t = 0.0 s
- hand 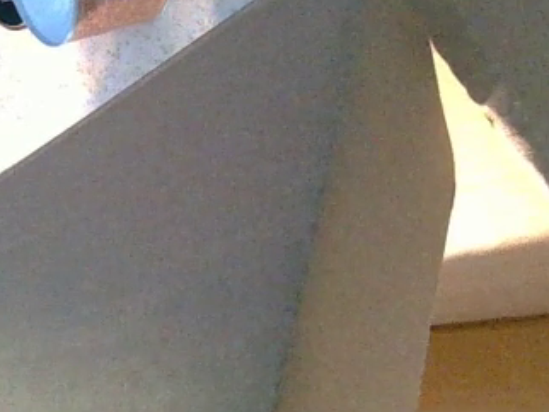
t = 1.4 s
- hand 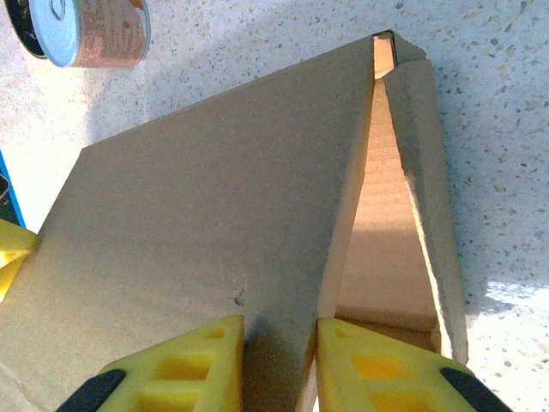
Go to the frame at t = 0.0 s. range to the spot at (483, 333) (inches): 11
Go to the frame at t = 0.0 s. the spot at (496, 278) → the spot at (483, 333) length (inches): 1
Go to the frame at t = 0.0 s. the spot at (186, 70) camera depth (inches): 6
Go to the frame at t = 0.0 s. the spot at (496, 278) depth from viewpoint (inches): 10
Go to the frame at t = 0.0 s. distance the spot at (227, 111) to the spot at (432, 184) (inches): 2
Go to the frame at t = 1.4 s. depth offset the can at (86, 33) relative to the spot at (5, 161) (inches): -14
